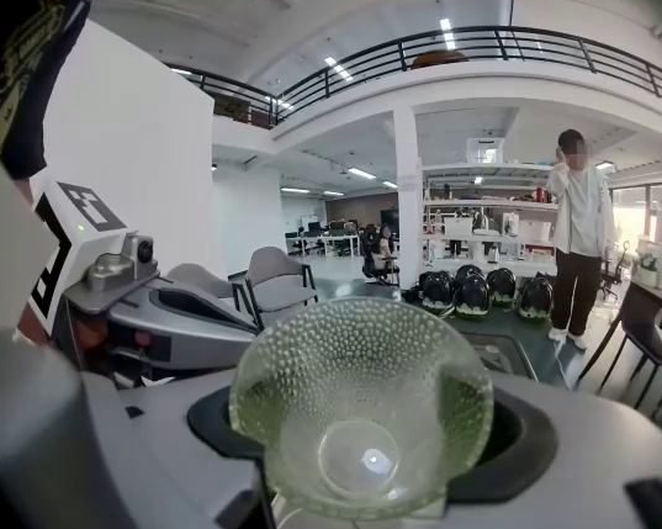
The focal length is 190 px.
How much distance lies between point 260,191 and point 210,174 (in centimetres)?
368.0

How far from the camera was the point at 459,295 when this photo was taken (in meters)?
1.44

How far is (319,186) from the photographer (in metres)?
5.93

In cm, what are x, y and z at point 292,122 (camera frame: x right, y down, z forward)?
(-71.3, -238.3, 279.5)

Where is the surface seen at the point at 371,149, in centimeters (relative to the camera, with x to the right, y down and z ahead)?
(83.3, -258.6, 379.1)

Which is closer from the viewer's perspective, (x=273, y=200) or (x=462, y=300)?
(x=462, y=300)

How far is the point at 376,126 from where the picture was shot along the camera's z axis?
2.75 m

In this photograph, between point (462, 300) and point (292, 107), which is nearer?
point (462, 300)

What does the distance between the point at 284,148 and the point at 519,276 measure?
4.03m

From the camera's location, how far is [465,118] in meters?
2.05

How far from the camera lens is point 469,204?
1.66 m

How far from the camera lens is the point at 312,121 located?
263.0cm

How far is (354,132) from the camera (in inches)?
119.38

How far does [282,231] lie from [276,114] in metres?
2.88

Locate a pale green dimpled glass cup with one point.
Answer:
[363, 403]

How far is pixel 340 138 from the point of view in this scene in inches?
129.65

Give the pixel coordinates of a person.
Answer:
[575, 231]

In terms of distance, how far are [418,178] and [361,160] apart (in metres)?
3.09
